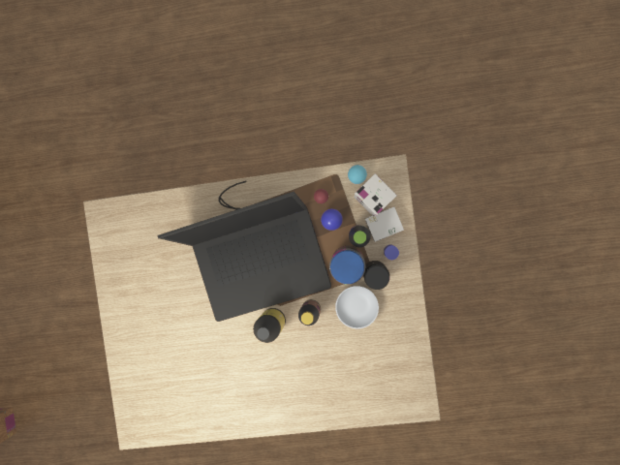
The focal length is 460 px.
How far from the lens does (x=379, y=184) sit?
3.392 feet

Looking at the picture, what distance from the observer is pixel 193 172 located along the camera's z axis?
2020 millimetres

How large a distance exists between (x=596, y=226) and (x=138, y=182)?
1937 millimetres

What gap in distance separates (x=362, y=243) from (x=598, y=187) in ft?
4.253

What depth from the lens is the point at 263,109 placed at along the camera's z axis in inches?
78.05

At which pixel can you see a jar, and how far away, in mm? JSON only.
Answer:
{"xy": [376, 275], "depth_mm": 1135}

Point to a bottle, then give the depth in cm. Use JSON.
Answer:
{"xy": [359, 235], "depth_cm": 109.8}

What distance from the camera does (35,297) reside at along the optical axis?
2.105 metres

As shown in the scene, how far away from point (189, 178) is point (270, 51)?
646 mm

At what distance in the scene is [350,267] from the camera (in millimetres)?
1120

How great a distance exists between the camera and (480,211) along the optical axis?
191.7cm

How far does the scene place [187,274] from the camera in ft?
4.260

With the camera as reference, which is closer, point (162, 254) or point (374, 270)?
point (374, 270)

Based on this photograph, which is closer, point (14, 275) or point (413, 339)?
point (413, 339)

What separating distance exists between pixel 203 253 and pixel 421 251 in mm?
1013

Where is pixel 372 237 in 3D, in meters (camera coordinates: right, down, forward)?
(0.169, 0.014, 1.249)

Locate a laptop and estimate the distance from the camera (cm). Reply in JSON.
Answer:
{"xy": [256, 256], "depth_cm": 126.4}

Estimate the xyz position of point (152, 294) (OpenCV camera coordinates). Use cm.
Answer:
(-44.5, 17.4, 130.9)

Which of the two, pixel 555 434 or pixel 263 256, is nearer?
pixel 263 256

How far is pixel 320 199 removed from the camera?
1218mm
